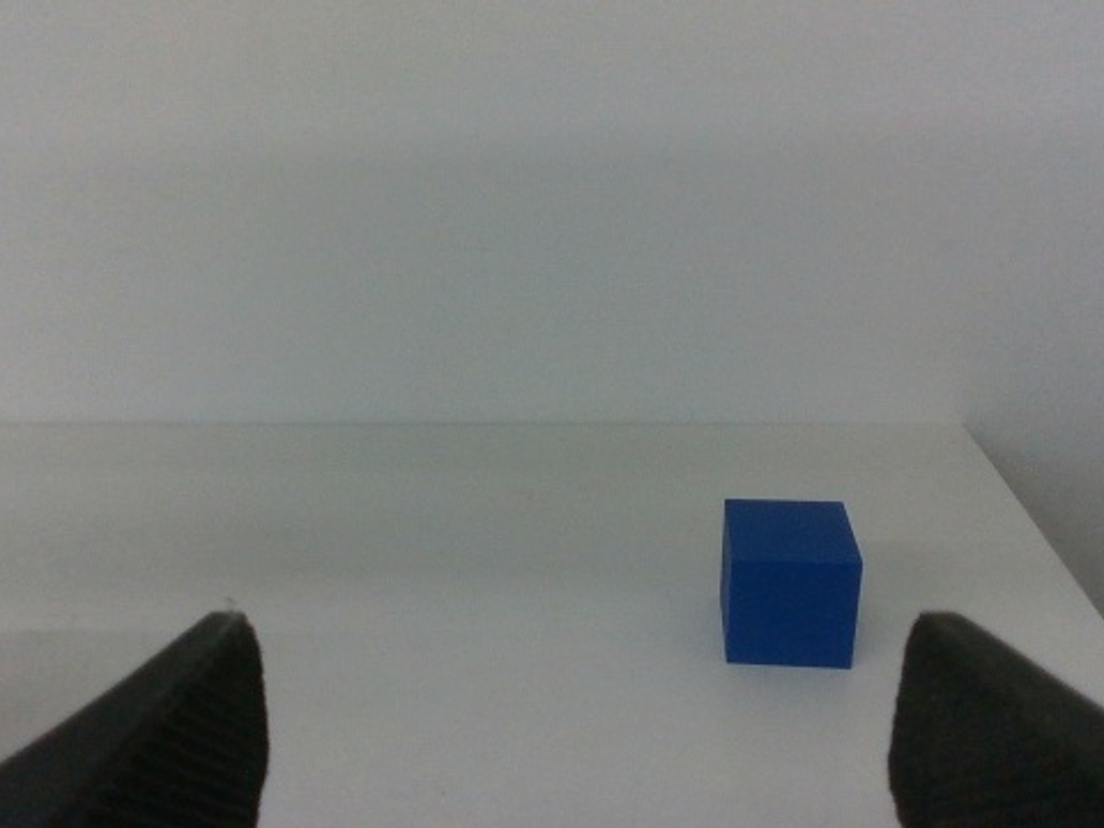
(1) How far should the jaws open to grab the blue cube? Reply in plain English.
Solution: Maybe 0.052 meters.
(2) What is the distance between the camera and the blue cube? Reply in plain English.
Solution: The depth is 0.408 meters.
